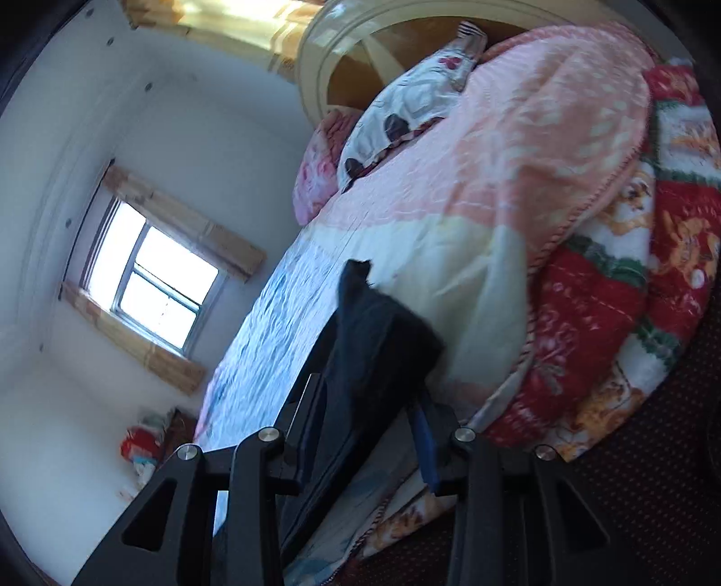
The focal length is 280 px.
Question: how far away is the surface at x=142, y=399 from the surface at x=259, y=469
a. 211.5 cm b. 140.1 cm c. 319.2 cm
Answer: c. 319.2 cm

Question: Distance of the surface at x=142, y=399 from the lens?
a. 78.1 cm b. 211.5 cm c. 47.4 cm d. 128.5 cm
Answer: b. 211.5 cm

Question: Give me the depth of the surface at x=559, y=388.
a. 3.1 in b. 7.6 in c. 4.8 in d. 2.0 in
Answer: a. 3.1 in

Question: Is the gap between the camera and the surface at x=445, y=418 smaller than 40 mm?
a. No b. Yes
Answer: a. No

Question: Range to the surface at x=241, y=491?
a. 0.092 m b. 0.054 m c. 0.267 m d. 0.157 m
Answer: b. 0.054 m

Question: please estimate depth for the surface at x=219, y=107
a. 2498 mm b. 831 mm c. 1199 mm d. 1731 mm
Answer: d. 1731 mm

